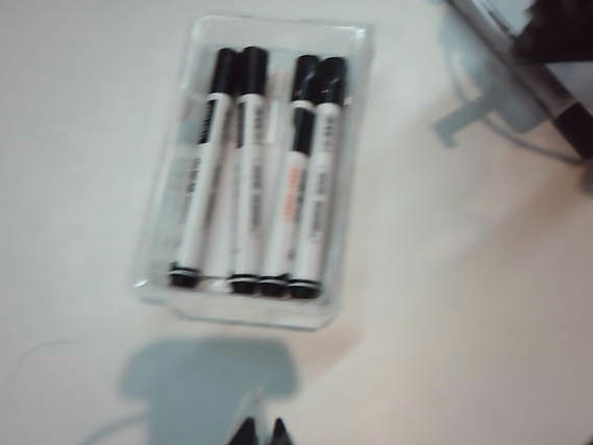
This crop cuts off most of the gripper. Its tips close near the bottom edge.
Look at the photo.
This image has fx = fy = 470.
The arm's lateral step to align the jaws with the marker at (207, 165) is 1.9 in to the left.
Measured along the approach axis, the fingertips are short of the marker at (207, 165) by 7.2 in.
